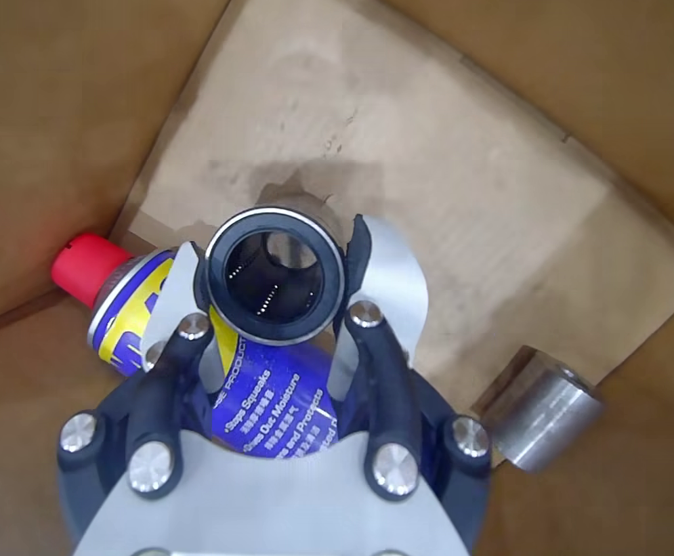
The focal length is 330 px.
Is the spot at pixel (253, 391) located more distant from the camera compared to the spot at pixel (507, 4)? Yes
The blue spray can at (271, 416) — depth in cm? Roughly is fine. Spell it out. Fourteen centimetres
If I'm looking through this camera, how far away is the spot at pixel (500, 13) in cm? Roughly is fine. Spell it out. Eleven centimetres
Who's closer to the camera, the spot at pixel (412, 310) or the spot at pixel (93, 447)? The spot at pixel (93, 447)
